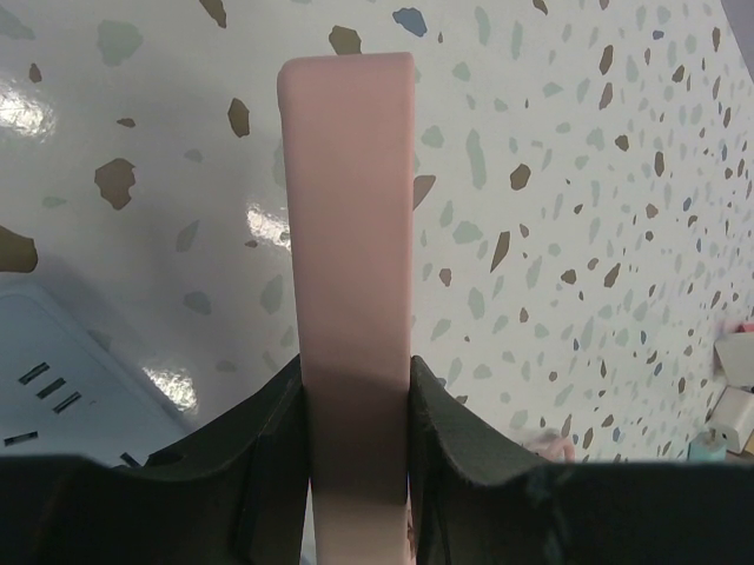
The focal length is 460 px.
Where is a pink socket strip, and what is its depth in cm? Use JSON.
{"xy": [346, 106], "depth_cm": 8.8}
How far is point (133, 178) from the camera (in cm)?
15.9
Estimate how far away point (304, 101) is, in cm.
8.7
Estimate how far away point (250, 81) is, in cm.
17.5
